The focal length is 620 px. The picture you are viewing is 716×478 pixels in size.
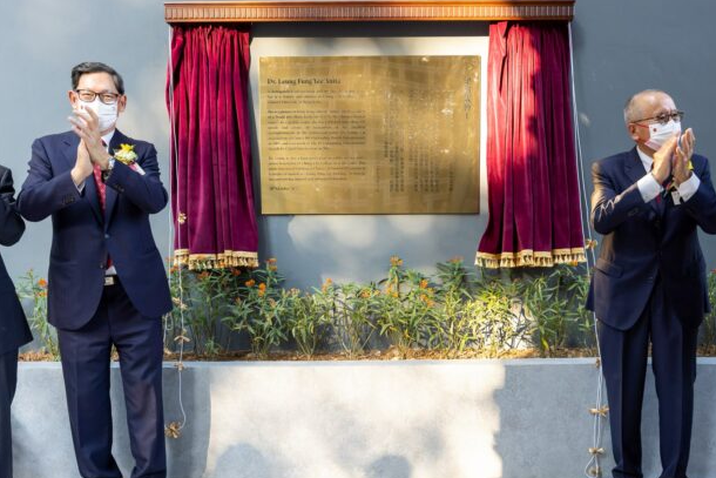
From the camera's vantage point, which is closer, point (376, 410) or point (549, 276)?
point (376, 410)

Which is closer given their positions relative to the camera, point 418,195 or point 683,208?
point 683,208

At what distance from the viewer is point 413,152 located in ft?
10.8

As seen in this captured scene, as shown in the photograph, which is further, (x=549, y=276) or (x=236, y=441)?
(x=549, y=276)

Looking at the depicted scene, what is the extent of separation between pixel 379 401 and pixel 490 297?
812mm

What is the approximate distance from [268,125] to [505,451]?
1.99 metres

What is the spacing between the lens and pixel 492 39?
322 cm

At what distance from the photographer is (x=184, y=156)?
3229 millimetres

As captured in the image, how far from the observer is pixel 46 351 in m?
3.14

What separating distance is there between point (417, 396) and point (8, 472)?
162cm

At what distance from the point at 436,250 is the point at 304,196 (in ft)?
2.47

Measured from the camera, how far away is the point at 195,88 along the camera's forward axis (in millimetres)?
3227

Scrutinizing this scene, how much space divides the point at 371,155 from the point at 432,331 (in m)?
0.96

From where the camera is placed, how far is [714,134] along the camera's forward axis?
333 cm

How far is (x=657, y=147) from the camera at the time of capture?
2.33 m

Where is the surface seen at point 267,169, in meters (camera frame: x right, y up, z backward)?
(-0.47, 0.36, -3.32)

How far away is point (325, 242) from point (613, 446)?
1.71 meters

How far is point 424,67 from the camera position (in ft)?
10.8

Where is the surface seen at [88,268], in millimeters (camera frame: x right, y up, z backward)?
(-989, -111, -2318)

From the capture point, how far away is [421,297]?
3.05 m

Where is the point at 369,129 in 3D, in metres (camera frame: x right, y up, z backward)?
(0.06, 0.56, -3.28)
